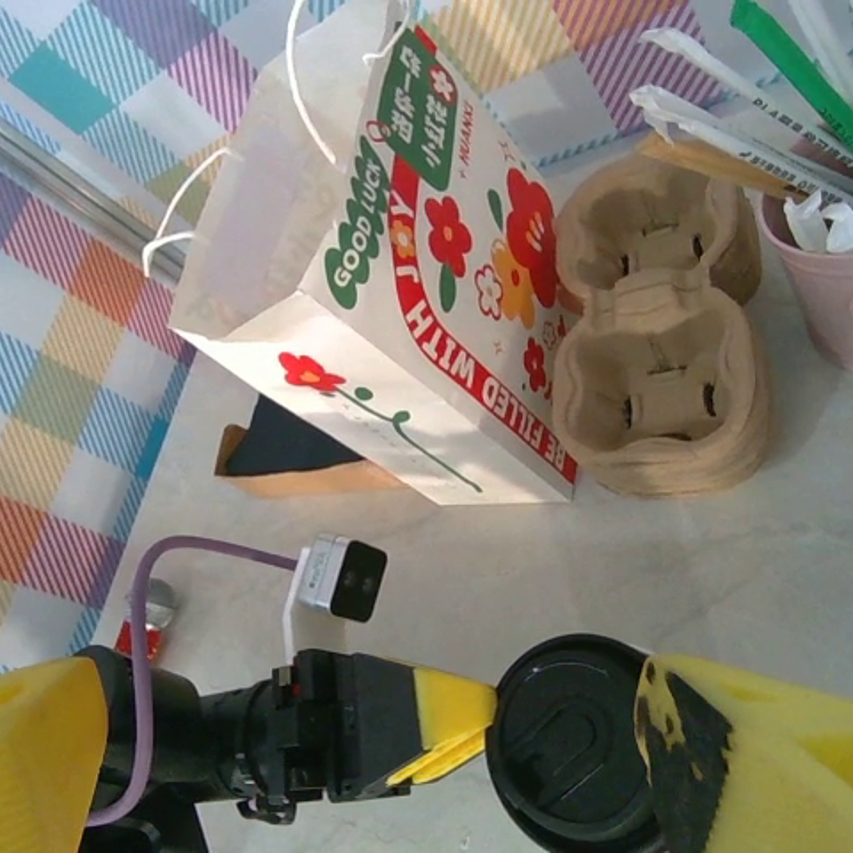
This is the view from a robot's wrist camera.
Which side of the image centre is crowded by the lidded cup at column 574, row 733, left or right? right
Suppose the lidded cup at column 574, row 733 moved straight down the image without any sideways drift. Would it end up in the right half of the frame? yes
